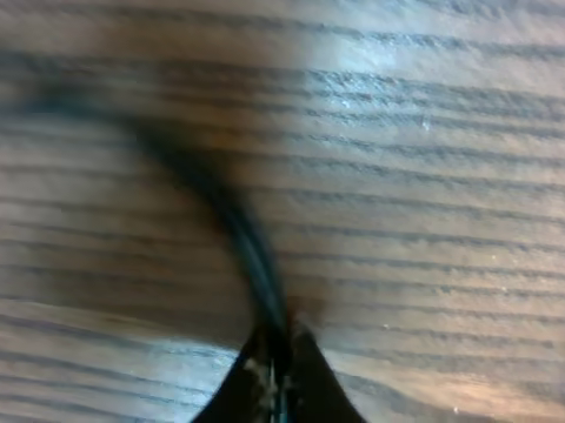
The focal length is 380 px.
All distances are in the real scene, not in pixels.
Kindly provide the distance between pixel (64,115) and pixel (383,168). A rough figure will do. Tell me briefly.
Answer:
About 7 centimeters.
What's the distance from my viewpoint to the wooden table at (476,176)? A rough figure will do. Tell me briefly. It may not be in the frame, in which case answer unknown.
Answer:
Estimated at 9 centimeters.
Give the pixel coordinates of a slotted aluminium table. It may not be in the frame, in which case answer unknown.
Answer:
unknown
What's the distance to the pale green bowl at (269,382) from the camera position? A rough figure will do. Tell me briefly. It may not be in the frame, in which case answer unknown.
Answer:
unknown
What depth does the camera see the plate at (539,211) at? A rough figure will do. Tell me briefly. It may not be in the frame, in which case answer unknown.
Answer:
unknown
